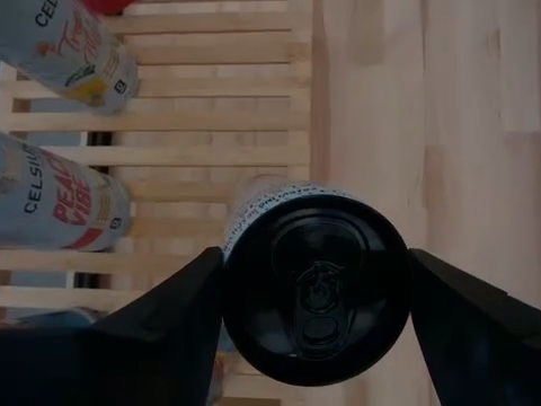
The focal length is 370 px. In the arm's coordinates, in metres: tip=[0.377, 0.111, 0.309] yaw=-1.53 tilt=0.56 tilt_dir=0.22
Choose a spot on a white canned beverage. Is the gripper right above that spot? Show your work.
White canned beverage: pixel (45, 35)
Going straight down, the gripper lands at: (323, 270)
Offset right in the picture ≈ -0.140 m
Offset up in the picture ≈ 0.121 m
Picture right, in the arm's axes = (cos(yaw), sin(yaw)) = (cos(-1.53), sin(-1.53)) = (0.041, -0.999)
Picture up, in the arm's axes = (-sin(yaw), cos(yaw)) = (0.999, 0.041)
Move = offset right × picture right + offset up × picture up = -0.140 × (0.041, -0.999) + 0.121 × (0.999, 0.041) = (0.115, 0.145) m
Target = tip + move = (0.377, 0.111) + (0.115, 0.145) = (0.492, 0.256) m
Distance to move = √(0.115² + 0.145²) = 0.185 m
Lined up (within 0.02 m)? 0.185 ≥ 0.02, so no
